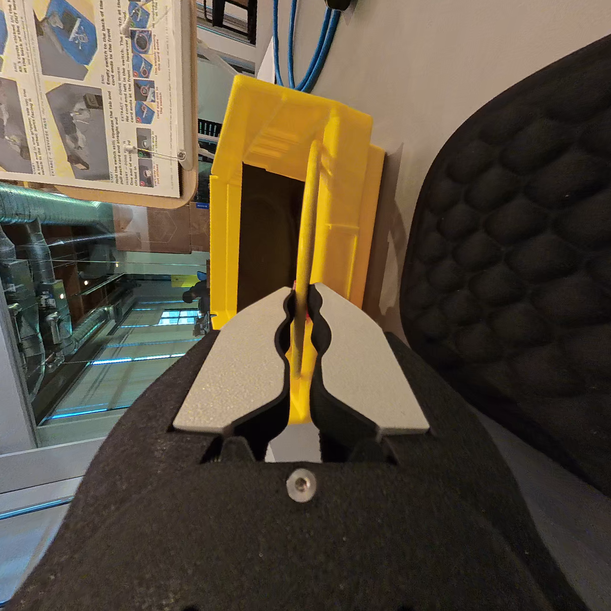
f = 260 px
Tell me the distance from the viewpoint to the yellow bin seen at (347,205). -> Roughly 15.6 centimeters from the viewpoint.
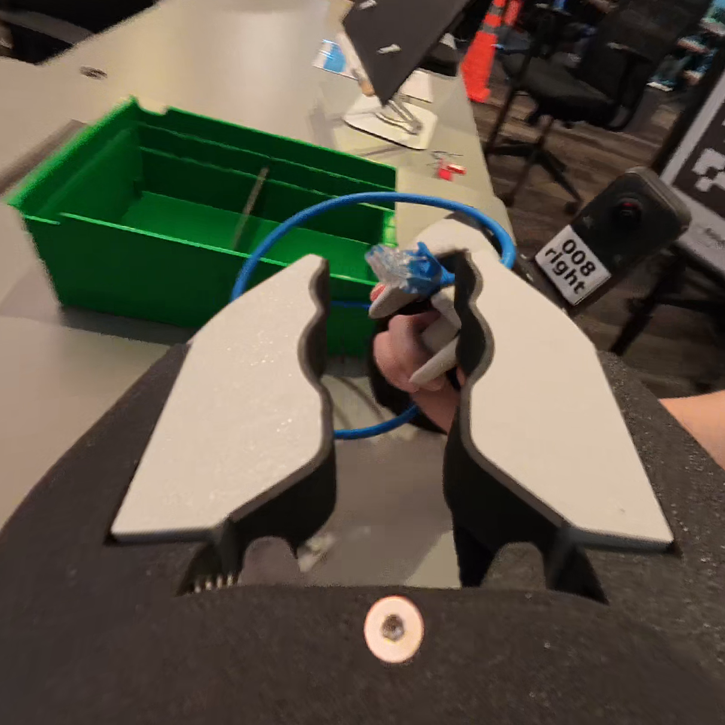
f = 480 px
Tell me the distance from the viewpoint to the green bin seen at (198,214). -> Roughly 53.1 centimeters from the viewpoint.
